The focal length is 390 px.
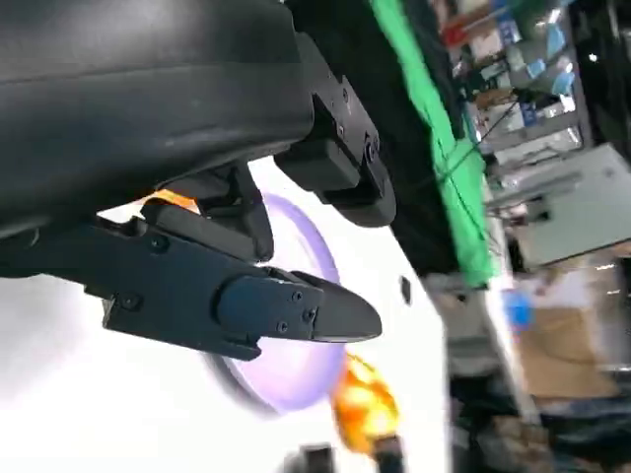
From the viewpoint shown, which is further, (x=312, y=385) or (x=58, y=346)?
(x=312, y=385)

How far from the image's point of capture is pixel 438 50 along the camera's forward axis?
3.380 ft

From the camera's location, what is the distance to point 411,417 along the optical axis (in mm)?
578

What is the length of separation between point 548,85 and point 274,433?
1.36 meters

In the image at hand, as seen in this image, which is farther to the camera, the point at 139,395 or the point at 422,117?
the point at 422,117

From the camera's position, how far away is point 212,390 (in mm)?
279

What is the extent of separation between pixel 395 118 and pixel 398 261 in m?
0.32

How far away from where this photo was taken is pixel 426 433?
611 mm

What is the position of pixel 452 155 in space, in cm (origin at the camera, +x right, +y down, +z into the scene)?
(32.9, -20.9, 97.4)

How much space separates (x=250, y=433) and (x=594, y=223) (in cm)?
134.8

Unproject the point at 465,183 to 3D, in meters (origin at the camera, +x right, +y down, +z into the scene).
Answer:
(0.395, -0.148, 1.056)

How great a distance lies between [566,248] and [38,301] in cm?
142.8

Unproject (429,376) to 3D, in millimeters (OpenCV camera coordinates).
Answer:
(195, 251, 696)

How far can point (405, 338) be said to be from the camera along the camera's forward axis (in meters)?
0.65

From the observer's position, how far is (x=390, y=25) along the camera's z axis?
2.424 ft

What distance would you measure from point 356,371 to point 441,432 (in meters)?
0.36

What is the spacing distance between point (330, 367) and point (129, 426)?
20.5cm

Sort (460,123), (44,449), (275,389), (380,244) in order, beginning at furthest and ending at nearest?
(460,123) > (380,244) > (275,389) > (44,449)

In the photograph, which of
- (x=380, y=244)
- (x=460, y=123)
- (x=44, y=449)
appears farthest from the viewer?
(x=460, y=123)

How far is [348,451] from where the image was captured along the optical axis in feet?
1.33

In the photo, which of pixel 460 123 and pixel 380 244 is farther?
pixel 460 123

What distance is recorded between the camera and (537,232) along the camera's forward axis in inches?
54.63

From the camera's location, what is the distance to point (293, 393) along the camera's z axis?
33.9cm
